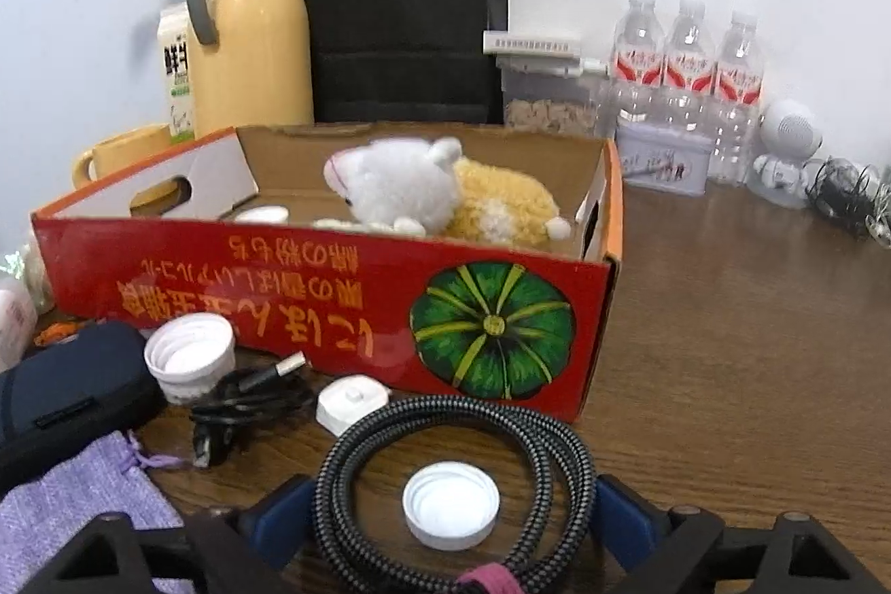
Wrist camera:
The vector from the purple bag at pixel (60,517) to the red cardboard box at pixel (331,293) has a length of 14 centimeters.
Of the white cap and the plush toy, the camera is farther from the plush toy.
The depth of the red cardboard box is 19 centimeters.
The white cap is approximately 3 centimeters in width.
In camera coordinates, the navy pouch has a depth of 15 centimeters.
